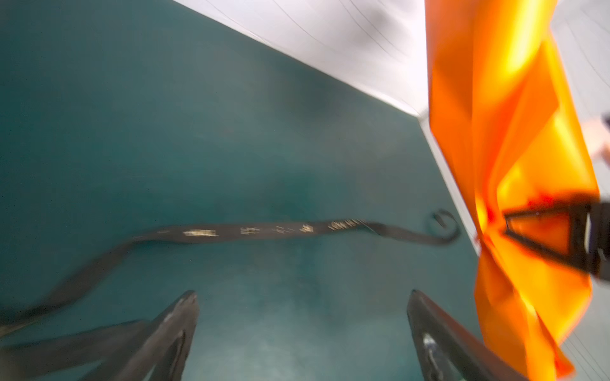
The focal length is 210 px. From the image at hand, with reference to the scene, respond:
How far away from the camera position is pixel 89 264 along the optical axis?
224 millimetres

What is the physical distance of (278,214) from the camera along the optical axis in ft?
1.159

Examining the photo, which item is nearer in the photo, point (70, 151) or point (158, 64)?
point (70, 151)

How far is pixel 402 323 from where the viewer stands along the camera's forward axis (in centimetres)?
37.9

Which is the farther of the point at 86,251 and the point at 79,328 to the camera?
the point at 86,251

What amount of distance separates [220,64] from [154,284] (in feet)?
1.282

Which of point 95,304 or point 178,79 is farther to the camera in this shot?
point 178,79

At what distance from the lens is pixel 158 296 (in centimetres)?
23.9

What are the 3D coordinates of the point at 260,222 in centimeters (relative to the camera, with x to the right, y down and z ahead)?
(-6.4, 5.6, 33.3)

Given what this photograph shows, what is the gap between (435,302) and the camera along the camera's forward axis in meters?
0.441

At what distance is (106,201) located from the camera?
0.253m

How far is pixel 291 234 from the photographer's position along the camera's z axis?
35.0cm

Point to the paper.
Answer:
(511,132)

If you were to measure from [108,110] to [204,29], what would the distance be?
0.279 m

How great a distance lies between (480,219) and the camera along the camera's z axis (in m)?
0.217

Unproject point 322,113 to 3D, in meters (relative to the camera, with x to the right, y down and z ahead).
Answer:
(0.053, -0.166, 0.533)

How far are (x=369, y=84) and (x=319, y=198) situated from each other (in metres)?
0.464

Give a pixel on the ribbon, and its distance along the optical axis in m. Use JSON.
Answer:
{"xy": [264, 231], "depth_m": 0.330}

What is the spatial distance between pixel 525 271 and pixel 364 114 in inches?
19.91
